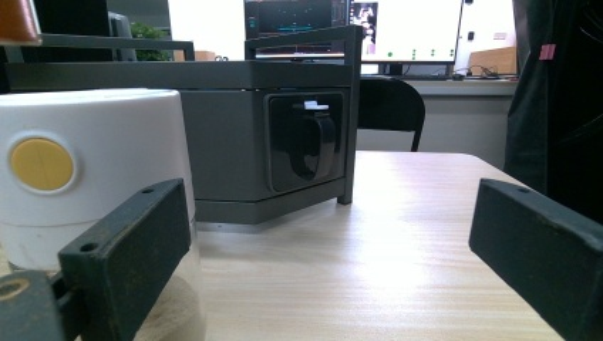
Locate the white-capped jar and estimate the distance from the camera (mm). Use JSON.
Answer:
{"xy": [91, 171], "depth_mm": 110}

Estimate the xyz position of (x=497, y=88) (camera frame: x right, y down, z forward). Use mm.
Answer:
(972, -409, 1514)

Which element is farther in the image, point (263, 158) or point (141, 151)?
point (263, 158)

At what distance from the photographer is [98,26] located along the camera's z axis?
131.7 centimetres

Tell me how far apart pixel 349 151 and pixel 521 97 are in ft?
4.049

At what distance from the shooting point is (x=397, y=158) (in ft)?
2.013

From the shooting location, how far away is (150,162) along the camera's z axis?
4.80 inches

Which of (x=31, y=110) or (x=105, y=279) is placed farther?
(x=31, y=110)

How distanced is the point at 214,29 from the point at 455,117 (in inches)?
129.46

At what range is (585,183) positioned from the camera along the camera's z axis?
119.0 cm

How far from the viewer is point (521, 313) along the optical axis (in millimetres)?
201

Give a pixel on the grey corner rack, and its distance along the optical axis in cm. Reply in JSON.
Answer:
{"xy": [235, 134], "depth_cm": 26.6}

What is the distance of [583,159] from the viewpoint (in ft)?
3.799

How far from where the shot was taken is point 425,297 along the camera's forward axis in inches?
8.49

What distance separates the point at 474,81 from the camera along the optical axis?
153.3cm

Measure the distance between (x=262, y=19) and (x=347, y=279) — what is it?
1909 millimetres

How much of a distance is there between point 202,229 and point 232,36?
3969mm

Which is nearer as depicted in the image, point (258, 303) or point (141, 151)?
point (141, 151)

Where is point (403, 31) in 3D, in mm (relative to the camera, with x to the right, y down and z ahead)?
(576, -781, 1718)
